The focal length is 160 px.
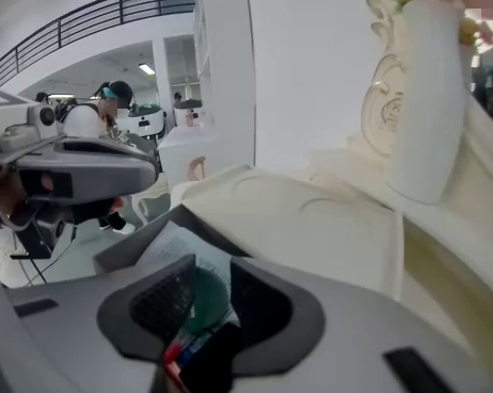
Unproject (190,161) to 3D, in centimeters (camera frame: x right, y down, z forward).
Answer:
(-33.3, -21.0, 90.7)

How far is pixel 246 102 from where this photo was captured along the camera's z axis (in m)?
0.839

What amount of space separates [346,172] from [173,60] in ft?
11.234

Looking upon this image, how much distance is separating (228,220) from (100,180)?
0.417 ft

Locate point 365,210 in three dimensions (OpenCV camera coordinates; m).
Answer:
(0.139, 0.018, 0.173)

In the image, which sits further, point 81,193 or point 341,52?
point 341,52

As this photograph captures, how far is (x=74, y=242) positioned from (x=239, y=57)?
2.050m

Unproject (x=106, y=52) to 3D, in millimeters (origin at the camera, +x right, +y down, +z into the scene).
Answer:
(-2254, -2417, 1428)

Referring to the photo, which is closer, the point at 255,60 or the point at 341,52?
the point at 341,52

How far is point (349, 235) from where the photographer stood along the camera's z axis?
14.6 cm

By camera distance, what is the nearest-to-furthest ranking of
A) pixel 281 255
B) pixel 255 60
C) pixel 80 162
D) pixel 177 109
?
pixel 80 162
pixel 281 255
pixel 255 60
pixel 177 109

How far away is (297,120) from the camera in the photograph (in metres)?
0.539

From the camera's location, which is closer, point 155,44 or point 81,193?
point 81,193

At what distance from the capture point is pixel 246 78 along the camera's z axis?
2.503 ft

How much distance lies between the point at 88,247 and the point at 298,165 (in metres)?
1.746

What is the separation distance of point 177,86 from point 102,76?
5.816 ft

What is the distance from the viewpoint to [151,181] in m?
0.106

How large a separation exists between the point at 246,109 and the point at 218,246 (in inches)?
34.86

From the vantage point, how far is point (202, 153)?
0.908 m

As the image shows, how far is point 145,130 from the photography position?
5.546 ft

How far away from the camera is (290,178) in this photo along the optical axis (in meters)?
0.249

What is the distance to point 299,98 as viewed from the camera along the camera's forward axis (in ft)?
1.614

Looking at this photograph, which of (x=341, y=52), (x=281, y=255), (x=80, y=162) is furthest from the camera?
(x=341, y=52)
